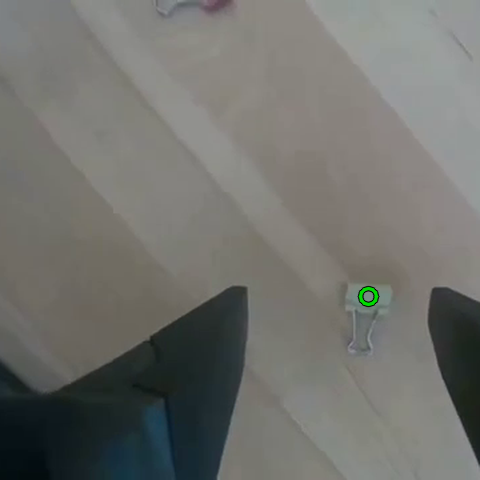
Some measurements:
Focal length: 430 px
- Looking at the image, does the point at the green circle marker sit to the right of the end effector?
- Yes
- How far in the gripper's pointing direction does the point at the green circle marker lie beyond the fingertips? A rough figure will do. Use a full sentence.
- Depth-wise, along the approach, the point at the green circle marker lies in front of the fingers by 3 cm.
